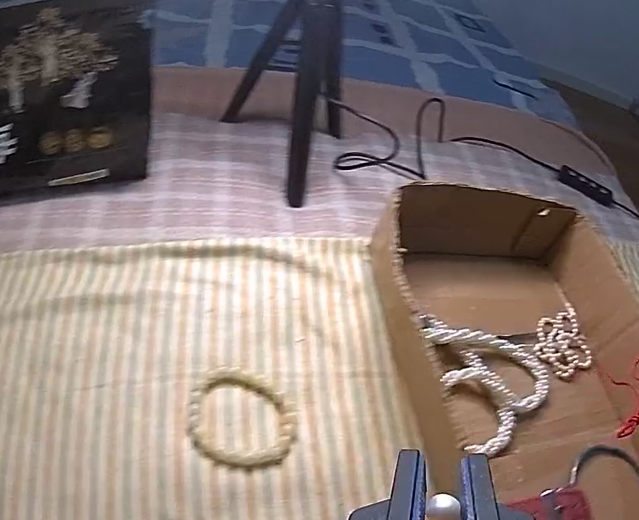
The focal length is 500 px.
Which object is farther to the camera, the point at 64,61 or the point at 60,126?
the point at 60,126

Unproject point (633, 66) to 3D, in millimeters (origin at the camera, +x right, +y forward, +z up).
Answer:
(1264, 1717, 897)

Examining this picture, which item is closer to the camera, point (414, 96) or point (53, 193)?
point (53, 193)

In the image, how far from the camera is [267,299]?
0.315m

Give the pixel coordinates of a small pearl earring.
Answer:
(442, 510)

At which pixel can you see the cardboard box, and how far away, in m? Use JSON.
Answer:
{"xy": [393, 283], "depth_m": 0.282}

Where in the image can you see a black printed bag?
(9, 97)

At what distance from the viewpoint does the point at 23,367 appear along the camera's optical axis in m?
0.251

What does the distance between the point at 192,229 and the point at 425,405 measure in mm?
200

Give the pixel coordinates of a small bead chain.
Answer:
(563, 344)

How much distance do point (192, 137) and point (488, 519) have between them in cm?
40.5

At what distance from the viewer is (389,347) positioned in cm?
30.7

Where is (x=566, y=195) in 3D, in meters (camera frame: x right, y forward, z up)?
(0.263, 0.494, 0.078)

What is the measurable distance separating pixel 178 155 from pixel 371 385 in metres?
0.251

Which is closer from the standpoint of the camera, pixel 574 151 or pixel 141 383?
pixel 141 383

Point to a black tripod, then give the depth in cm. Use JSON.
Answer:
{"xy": [308, 40], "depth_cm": 34.4}

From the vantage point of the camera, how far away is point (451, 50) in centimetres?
77.4

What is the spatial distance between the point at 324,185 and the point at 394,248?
0.498 ft

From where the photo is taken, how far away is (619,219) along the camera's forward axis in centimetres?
48.9

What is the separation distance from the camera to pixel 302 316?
12.25 inches

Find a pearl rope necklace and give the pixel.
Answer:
(494,381)

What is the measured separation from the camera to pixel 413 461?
10.5 centimetres

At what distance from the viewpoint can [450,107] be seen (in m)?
0.565
